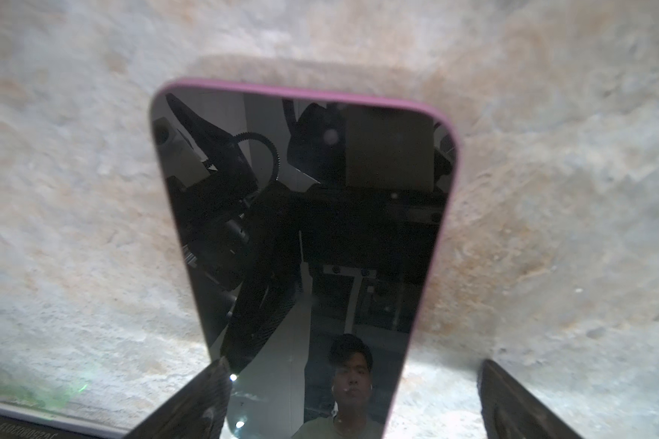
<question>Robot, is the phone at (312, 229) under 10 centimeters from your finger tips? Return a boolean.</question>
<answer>True</answer>
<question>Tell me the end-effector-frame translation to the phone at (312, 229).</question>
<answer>Left 1.0 centimeters, up 5.3 centimeters, forward 0.8 centimeters</answer>
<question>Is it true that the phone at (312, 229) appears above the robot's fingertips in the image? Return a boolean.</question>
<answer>True</answer>
